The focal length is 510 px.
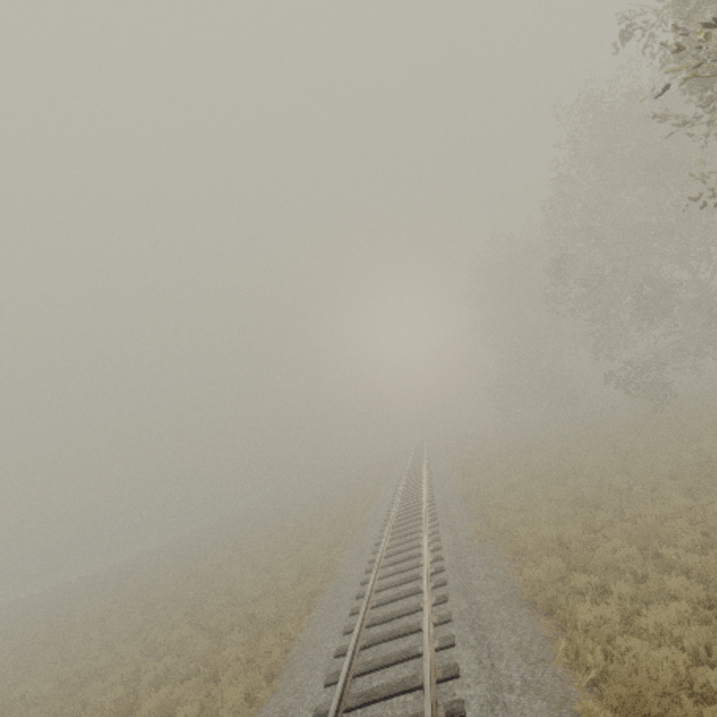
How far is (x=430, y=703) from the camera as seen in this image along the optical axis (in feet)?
23.9

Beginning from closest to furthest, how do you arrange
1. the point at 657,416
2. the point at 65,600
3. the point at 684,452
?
the point at 684,452 < the point at 657,416 < the point at 65,600

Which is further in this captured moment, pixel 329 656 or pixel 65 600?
pixel 65 600

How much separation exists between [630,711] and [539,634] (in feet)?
8.42

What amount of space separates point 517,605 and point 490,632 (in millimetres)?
1094

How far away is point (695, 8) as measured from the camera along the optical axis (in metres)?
8.55

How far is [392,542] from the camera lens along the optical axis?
1868cm

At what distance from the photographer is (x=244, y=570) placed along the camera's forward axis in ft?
83.3

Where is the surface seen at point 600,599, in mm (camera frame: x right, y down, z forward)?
(4807, 4755, 9990)

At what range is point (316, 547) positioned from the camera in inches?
909

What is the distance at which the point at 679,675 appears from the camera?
700 centimetres

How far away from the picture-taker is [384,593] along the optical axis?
1343 cm

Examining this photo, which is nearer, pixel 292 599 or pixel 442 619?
pixel 442 619

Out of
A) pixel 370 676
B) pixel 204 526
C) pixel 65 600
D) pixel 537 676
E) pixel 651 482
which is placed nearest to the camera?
pixel 537 676

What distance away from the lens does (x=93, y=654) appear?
19.6 metres

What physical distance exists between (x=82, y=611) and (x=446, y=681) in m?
27.0

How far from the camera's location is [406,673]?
8.86 meters

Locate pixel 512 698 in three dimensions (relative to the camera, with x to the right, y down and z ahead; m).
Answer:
(2.23, 4.89, 7.38)

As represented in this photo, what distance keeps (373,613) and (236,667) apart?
3.44 meters

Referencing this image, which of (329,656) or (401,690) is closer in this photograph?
(401,690)

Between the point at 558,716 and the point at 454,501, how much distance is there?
54.7 ft
